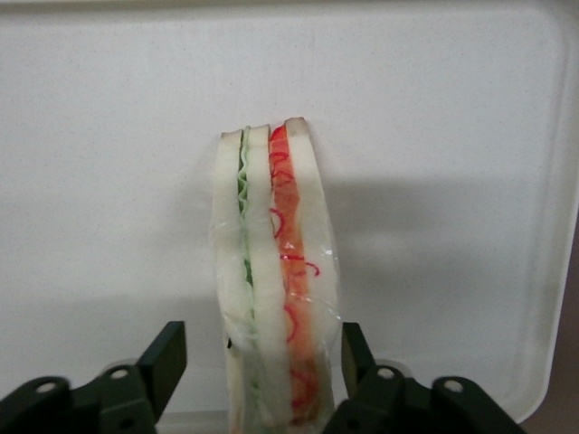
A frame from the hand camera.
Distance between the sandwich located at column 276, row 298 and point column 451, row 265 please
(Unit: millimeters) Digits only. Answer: 132
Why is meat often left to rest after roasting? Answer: Resting lets the juices settle back through the meat, so fewer run out when it is cut.
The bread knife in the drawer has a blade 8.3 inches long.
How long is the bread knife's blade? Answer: The bread knife's blade is 8.3 inches long.
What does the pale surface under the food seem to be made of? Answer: Plastic, by the look of it
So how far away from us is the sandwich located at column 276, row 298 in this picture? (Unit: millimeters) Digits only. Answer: 132
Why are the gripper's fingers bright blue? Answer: The gripper's fingers are black, not bright blue.
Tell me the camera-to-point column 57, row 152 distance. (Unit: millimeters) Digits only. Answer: 191
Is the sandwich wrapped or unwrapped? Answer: Wrapped
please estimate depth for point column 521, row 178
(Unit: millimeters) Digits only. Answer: 201
